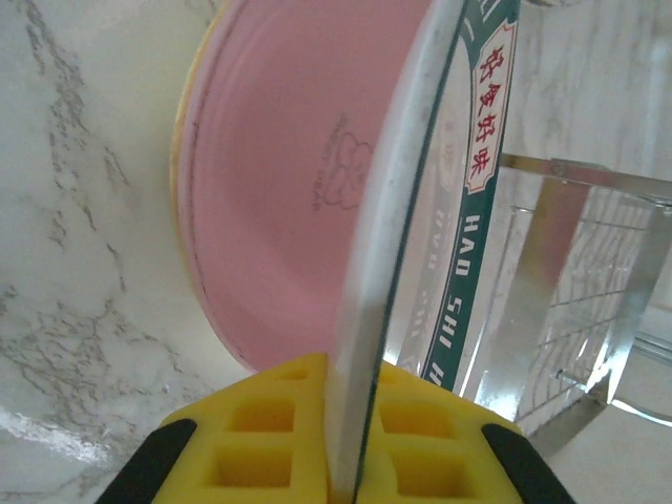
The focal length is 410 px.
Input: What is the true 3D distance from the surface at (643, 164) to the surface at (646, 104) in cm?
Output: Straight-line distance, the surface at (643, 164) to the surface at (646, 104): 9.8 centimetres.
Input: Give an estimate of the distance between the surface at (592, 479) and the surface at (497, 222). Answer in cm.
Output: The surface at (592, 479) and the surface at (497, 222) sit about 69.2 centimetres from each other.
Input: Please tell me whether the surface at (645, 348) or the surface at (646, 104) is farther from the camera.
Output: Seen from the camera, of the surface at (645, 348) and the surface at (646, 104) the further one is the surface at (645, 348).
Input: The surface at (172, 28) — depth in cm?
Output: The estimated depth of the surface at (172, 28) from the camera is 14.0 centimetres.
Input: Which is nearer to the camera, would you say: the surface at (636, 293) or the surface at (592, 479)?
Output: Between the surface at (636, 293) and the surface at (592, 479), the one more in the foreground is the surface at (636, 293).
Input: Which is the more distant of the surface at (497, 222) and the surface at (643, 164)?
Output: Of the surface at (497, 222) and the surface at (643, 164), the one with the larger depth is the surface at (643, 164).
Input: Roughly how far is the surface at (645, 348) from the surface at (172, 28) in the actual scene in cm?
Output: The distance from the surface at (645, 348) to the surface at (172, 28) is 100.9 centimetres.
